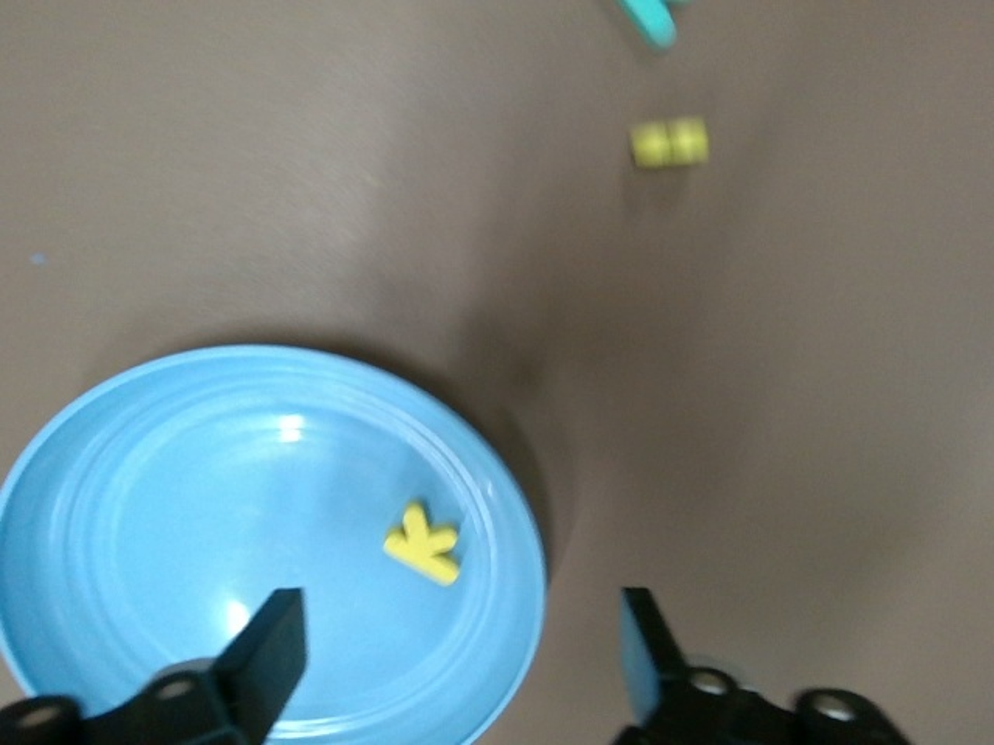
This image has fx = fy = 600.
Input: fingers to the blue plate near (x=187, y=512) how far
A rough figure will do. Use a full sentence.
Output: Right now, the blue plate near (x=187, y=512) is 13 centimetres from the gripper tips.
